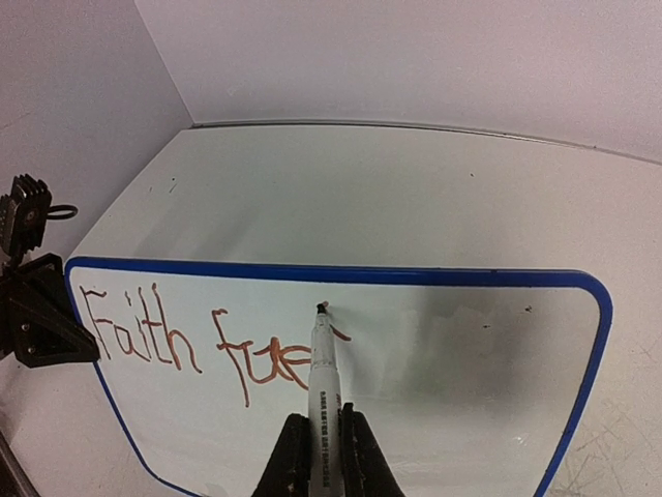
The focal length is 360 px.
the white marker at (323, 383) → point (236, 278) length: 6.4 centimetres
point (85, 420) depth value: 33.1 centimetres
the white marker at (323, 383) distance from viewpoint: 10.2 centimetres
sensor-to-point (550, 76) distance: 39.6 centimetres
